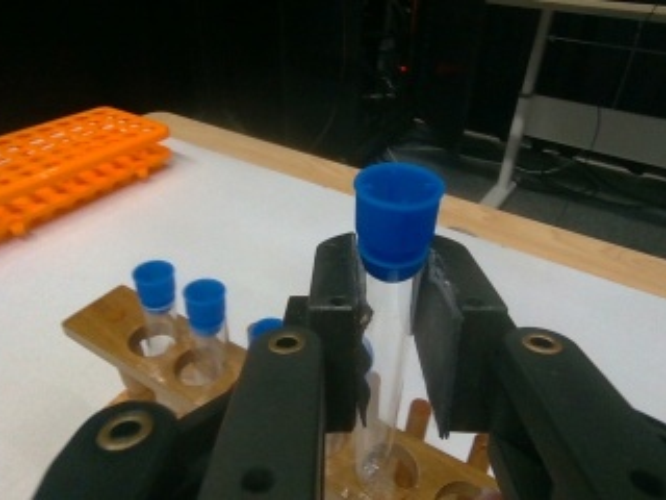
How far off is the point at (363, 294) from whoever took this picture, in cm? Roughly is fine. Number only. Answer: 8
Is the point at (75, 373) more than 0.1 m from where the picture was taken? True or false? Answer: True
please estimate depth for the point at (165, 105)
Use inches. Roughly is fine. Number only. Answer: 63
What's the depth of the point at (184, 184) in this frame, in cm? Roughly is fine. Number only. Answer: 51
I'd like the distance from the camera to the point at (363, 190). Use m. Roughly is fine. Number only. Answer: 0.07
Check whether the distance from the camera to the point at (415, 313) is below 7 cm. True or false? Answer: False
